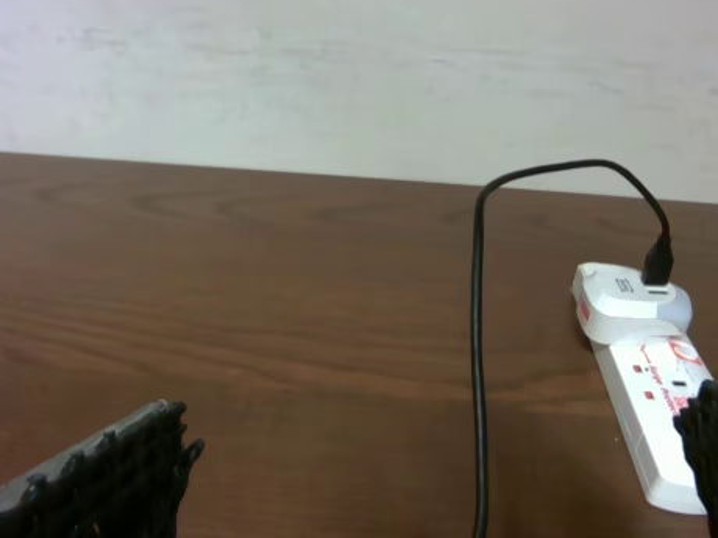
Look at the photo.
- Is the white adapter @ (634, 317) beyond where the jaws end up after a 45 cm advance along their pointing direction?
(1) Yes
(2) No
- 2
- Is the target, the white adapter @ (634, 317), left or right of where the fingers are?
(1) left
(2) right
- 2
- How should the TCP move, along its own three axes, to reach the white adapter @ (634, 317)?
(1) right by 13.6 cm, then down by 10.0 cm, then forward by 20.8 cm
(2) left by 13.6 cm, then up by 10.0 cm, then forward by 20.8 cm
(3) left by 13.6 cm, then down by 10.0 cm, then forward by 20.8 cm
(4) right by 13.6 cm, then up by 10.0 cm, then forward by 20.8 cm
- 1
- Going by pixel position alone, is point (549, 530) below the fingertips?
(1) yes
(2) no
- 1
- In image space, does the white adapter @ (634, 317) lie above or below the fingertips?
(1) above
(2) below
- 1
